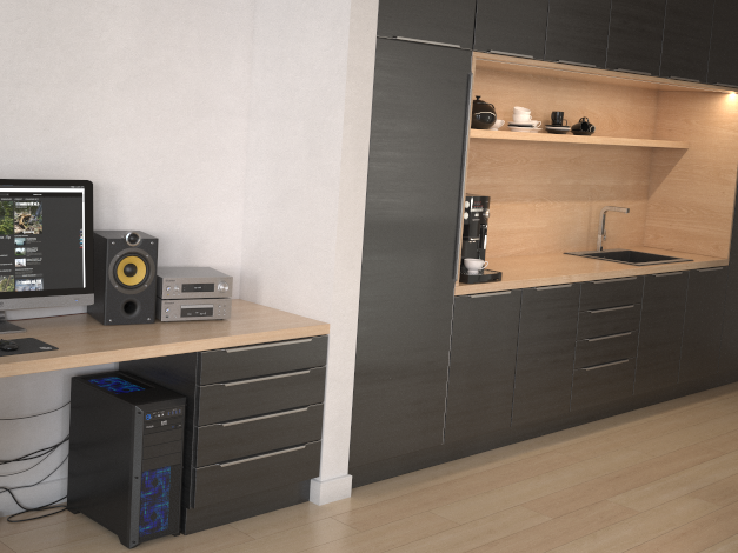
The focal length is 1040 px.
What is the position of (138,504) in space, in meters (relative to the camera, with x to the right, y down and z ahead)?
(-0.82, 0.80, 3.71)

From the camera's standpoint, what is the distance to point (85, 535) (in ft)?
12.6

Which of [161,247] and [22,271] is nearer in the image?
[22,271]

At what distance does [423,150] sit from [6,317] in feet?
5.92

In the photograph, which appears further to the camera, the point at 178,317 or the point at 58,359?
the point at 178,317

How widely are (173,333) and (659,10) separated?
3.29 meters

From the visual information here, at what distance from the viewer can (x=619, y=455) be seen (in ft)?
17.1

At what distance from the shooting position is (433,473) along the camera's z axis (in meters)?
4.76

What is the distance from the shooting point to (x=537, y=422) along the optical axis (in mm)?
5407

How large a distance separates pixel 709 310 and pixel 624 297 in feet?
3.29

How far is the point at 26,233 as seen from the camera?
3683mm

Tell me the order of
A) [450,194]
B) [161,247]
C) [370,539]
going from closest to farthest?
1. [370,539]
2. [161,247]
3. [450,194]

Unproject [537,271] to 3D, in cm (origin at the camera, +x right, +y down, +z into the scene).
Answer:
(87, -3, 539)

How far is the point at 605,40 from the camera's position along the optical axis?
524cm

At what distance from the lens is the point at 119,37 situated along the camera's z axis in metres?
3.99

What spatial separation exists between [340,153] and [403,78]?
0.45 meters

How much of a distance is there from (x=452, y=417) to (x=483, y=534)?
81cm

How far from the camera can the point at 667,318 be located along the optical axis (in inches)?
240

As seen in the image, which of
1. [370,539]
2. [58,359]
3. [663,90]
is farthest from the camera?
[663,90]

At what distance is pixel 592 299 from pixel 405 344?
4.69 ft

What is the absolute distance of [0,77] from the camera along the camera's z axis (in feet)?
12.1

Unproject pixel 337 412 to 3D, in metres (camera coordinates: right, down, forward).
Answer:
(-0.13, 0.55, 4.29)

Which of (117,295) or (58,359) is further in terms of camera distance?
(117,295)
